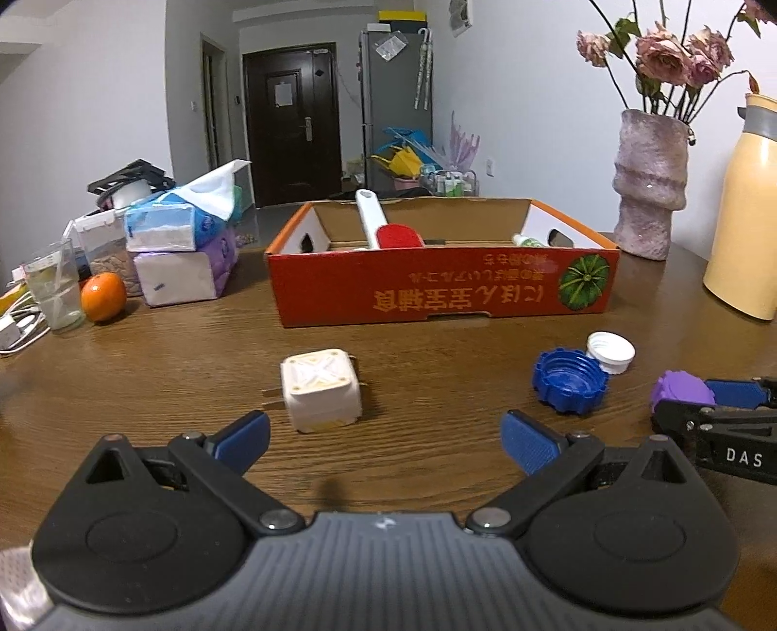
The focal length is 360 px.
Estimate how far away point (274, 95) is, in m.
3.675
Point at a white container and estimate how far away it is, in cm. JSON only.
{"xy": [322, 395], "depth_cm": 20.1}
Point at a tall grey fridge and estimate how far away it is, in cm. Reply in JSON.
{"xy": [387, 82], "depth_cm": 241.3}
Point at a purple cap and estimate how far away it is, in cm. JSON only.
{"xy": [675, 384], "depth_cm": 18.3}
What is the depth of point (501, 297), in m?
0.313
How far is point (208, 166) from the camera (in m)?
2.854
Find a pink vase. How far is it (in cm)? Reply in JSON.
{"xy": [651, 163], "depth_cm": 40.0}
